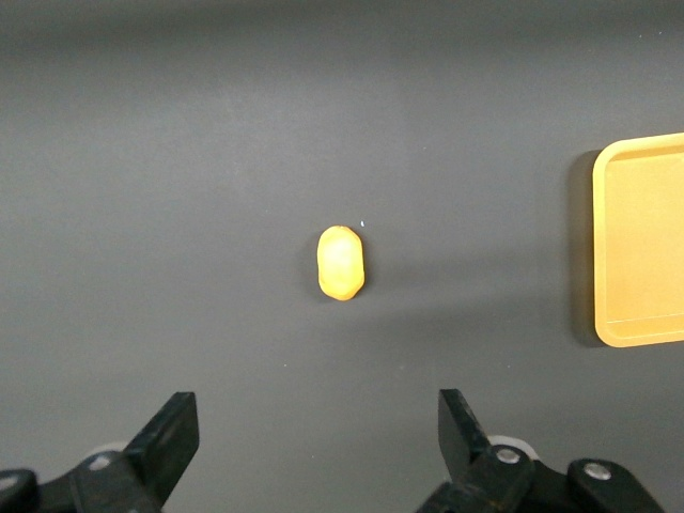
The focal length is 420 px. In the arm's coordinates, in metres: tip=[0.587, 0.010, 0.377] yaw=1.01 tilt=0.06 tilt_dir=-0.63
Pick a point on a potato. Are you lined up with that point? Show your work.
Potato: pixel (341, 263)
Spot straight below the gripper: (337, 273)
Gap right in the picture ≈ 0.004 m
Gap up in the picture ≈ 0.012 m
Picture right, in the arm's axes = (cos(yaw), sin(yaw)) = (cos(1.01), sin(1.01)) = (0.532, 0.847)
Picture up, in the arm's axes = (-sin(yaw), cos(yaw)) = (-0.847, 0.532)
Move = gap right × picture right + gap up × picture up = 0.004 × (0.532, 0.847) + 0.012 × (-0.847, 0.532) = (-0.008, 0.010) m
Goal = tip + move = (0.587, 0.010) + (-0.008, 0.010) = (0.579, 0.020) m
Distance to move = √((-0.008)² + 0.010²) = 0.013 m
Lined up (within 0.02 m)? 0.013 < 0.02, so yes
